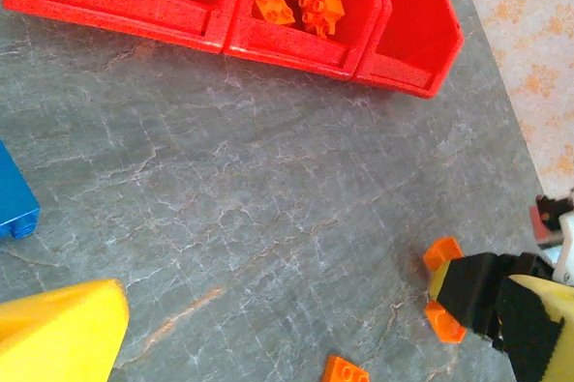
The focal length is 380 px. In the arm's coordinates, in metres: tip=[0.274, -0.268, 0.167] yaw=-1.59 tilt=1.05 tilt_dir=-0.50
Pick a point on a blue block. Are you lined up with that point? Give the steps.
Blue block: at (17, 203)
Spot straight below the gripper: (136, 314)
Offset right in the image ≈ -0.066 m
Offset up in the image ≈ 0.043 m
Image right, in the arm's axes = (cos(yaw), sin(yaw)) = (cos(-1.59), sin(-1.59)) = (-0.019, -1.000)
Image up, in the arm's axes = (-sin(yaw), cos(yaw)) = (1.000, -0.019)
Move = offset right × image right + offset up × image up = -0.066 × (-0.019, -1.000) + 0.043 × (1.000, -0.019) = (0.044, 0.065) m
Target = tip + move = (0.274, -0.268) + (0.044, 0.065) = (0.318, -0.203) m
Length of the move = √(0.044² + 0.065²) = 0.078 m
Lined up (within 0.02 m)? 0.078 ≥ 0.02, so no
